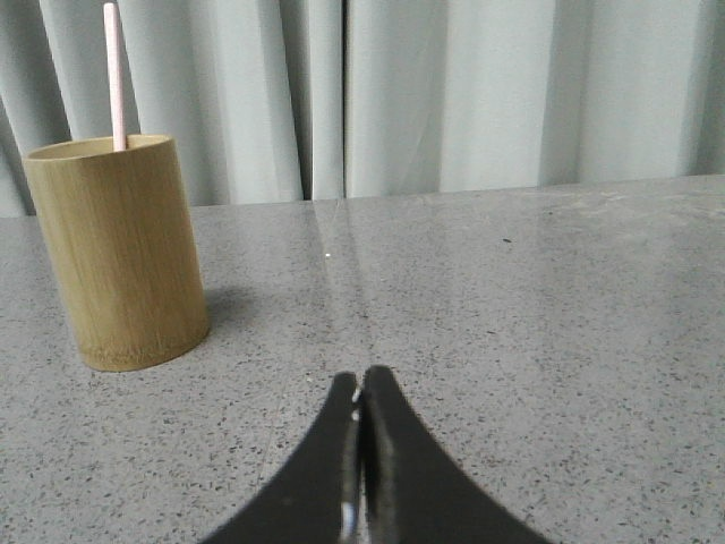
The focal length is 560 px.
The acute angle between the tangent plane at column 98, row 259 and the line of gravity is 1 degree.
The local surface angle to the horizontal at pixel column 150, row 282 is 89 degrees.
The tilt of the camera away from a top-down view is 68 degrees.
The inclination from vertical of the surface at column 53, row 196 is 1 degree.
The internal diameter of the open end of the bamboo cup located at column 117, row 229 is 7.7 centimetres.
